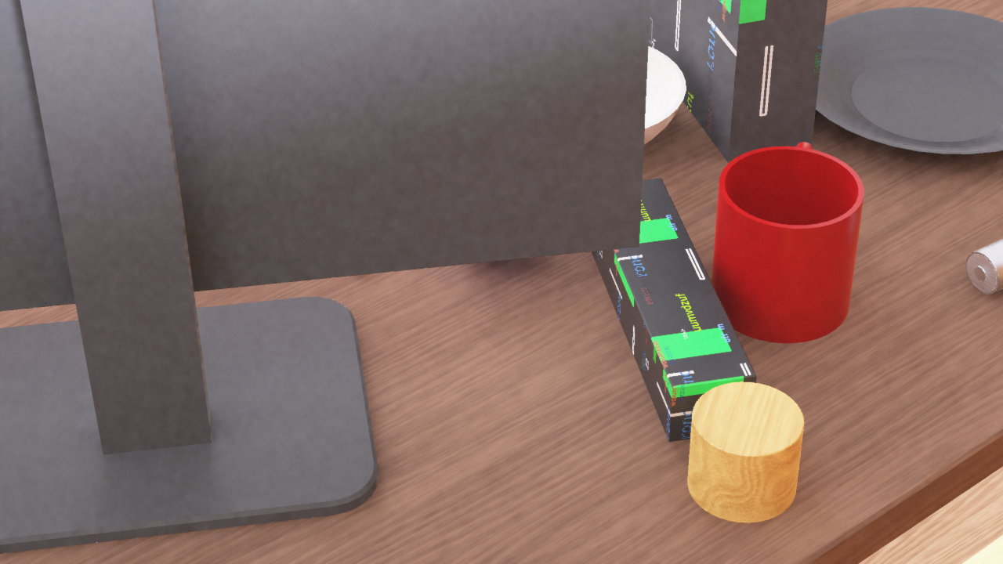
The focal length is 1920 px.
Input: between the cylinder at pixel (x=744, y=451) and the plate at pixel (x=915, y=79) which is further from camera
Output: plate
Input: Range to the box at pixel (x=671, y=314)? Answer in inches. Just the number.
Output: 40.1
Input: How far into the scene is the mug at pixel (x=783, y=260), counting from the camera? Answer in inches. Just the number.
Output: 40.3
